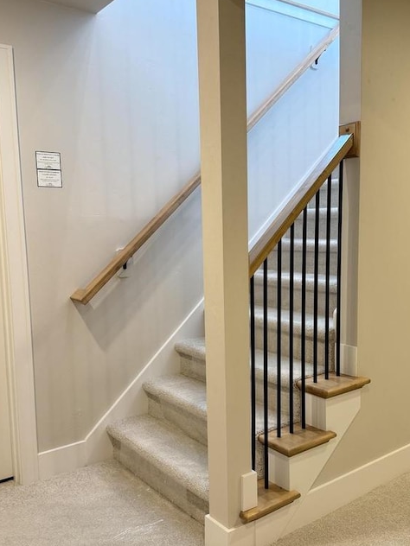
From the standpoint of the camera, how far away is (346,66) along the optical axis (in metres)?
2.22

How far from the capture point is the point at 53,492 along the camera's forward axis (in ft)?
7.85

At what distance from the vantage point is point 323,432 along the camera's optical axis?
214 centimetres

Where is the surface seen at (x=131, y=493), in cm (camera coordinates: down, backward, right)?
(102, -237, -34)

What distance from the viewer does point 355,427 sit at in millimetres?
2270

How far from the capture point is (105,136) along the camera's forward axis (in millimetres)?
2641

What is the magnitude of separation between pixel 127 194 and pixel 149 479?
4.66 ft

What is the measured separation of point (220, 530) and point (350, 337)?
0.97 meters

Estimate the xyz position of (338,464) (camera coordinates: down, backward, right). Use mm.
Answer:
(832, -2222, 580)

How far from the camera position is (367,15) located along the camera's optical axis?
2168 mm

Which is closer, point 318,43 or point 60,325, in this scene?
point 60,325

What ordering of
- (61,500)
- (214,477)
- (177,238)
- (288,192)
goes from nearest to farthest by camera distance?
1. (214,477)
2. (61,500)
3. (177,238)
4. (288,192)

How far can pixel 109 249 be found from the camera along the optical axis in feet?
8.78

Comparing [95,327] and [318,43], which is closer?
[95,327]

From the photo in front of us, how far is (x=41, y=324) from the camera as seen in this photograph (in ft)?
8.17

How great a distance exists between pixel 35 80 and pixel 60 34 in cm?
26

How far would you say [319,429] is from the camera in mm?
2163

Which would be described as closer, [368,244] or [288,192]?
[368,244]

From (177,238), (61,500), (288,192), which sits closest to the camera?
(61,500)

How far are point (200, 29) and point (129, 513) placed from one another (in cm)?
194

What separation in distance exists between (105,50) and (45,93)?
410 mm

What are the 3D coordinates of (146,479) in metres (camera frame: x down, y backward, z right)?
(0.99, -2.45, -0.28)

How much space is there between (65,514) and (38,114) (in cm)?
180
